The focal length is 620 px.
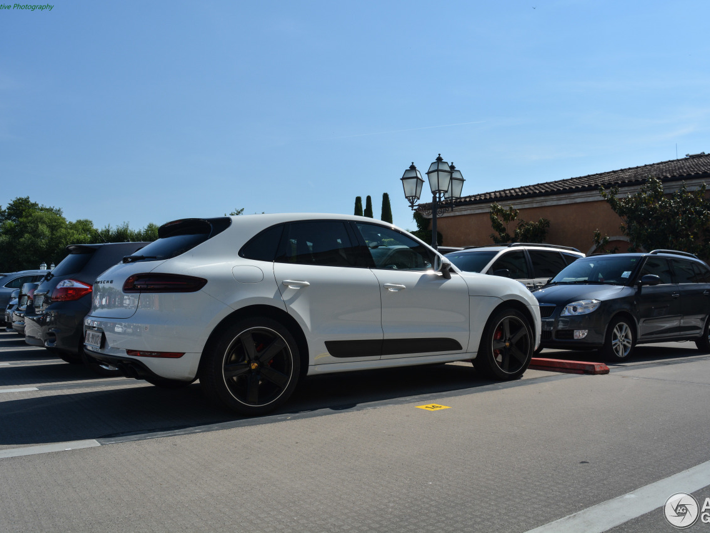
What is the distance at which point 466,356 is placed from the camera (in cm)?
651

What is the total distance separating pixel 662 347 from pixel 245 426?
9.53 m

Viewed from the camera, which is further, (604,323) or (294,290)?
(604,323)

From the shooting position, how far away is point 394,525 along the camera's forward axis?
285cm

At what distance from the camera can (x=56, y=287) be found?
7.61 metres

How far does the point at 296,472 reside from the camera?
364cm

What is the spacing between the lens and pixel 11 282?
15.4m

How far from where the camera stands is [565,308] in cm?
877

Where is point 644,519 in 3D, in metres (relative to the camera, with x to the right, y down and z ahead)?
(1.38, 1.20, 2.94)

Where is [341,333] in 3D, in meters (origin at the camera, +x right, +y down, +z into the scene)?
(-0.12, 0.59, 5.44)

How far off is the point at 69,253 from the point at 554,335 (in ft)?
22.3

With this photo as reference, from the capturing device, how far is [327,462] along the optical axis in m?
3.84

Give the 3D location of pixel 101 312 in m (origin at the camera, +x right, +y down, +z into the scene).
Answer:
(-2.17, 0.39, 5.29)

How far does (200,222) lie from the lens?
5408mm

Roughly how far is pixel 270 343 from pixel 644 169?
26.6 metres

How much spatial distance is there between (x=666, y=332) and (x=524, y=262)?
259 centimetres

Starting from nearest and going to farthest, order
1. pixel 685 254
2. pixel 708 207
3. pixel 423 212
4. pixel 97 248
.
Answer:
pixel 97 248, pixel 685 254, pixel 708 207, pixel 423 212

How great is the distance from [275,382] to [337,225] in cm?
161

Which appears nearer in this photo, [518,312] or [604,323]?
[518,312]

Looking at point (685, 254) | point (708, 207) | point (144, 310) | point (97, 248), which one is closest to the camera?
point (144, 310)

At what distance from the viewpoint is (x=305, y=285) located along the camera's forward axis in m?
5.25

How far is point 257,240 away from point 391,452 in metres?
2.19

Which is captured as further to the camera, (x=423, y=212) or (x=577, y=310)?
(x=423, y=212)
